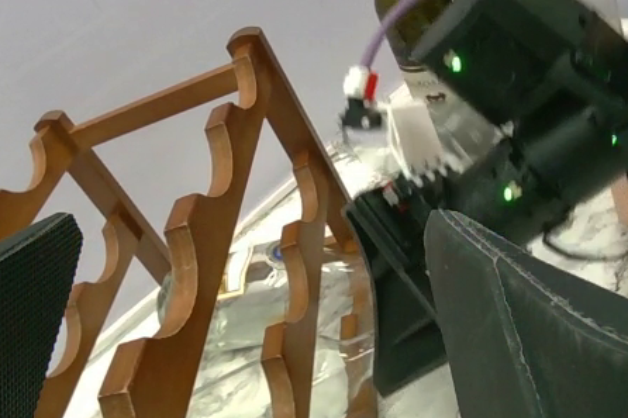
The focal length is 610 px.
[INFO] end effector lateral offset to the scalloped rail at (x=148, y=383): left by 5 cm
